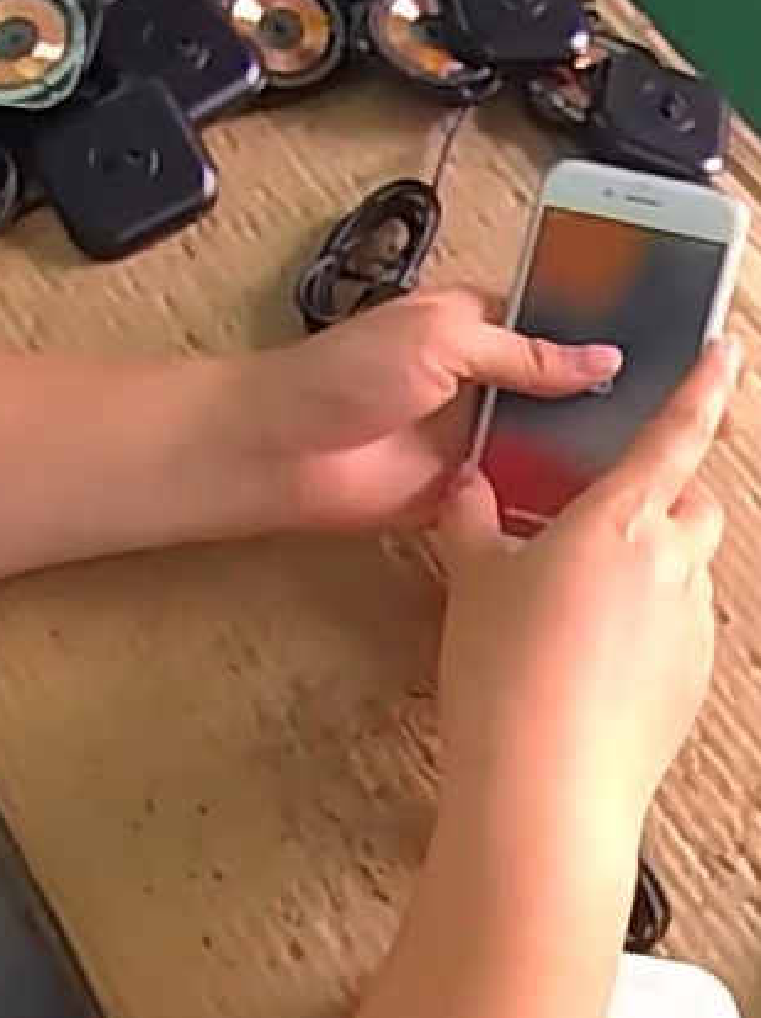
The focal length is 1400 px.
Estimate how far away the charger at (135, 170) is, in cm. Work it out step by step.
Opposite edges: (49, 208), (195, 130)
Physical size ≈ 6.1 cm
Size in pixels = sqrt((195 - 49)^2 + (208 - 130)^2) = 166 px
Depth = focal length * physical size / size in pixels = 1400 * 6.1 / 166 = 51.4 cm
